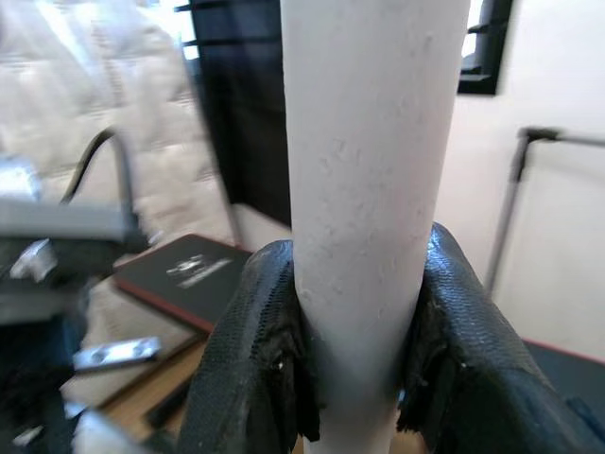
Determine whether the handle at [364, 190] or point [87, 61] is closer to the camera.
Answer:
the handle at [364, 190]
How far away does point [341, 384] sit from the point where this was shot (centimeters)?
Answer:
7.0 centimeters
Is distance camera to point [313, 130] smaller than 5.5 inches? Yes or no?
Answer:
yes
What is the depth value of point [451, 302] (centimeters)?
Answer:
6.1 centimeters
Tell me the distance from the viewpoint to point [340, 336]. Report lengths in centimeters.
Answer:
6.8 centimeters
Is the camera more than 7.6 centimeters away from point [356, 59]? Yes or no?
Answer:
no
